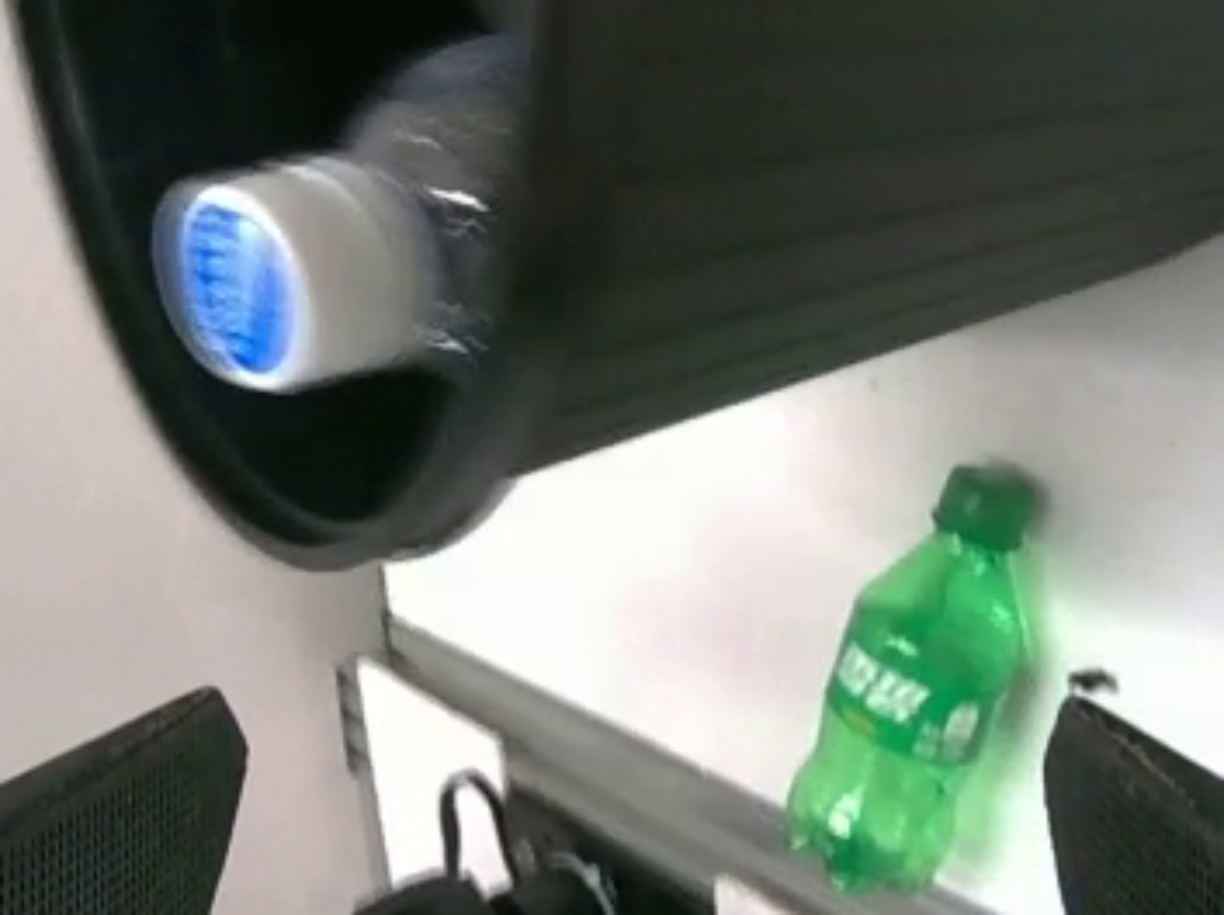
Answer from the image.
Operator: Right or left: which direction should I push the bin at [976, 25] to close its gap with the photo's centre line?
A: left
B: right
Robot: A
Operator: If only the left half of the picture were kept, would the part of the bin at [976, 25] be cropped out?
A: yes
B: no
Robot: A
